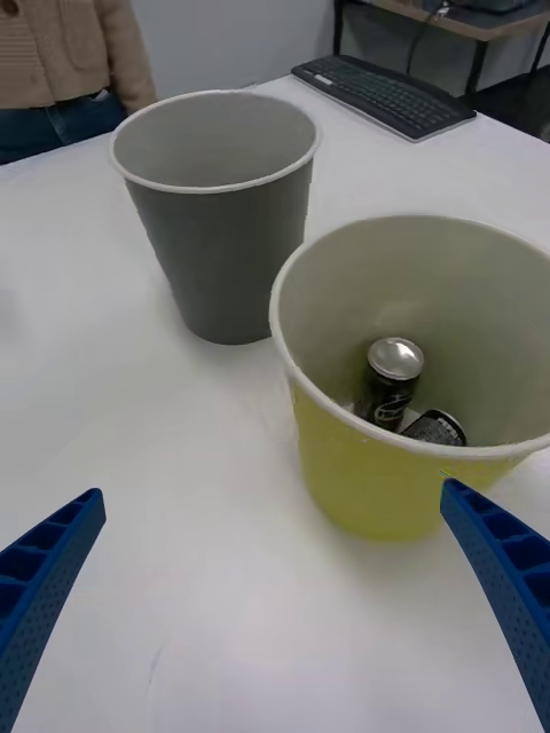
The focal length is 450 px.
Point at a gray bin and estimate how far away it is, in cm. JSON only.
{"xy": [224, 229], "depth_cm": 41.1}
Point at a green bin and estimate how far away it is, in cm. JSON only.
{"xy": [379, 491], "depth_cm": 29.9}
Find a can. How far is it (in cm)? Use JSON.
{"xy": [433, 428], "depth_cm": 42.4}
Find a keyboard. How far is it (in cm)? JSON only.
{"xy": [384, 95], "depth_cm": 93.9}
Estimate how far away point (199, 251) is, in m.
0.435
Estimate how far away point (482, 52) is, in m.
1.454
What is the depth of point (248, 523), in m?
0.427
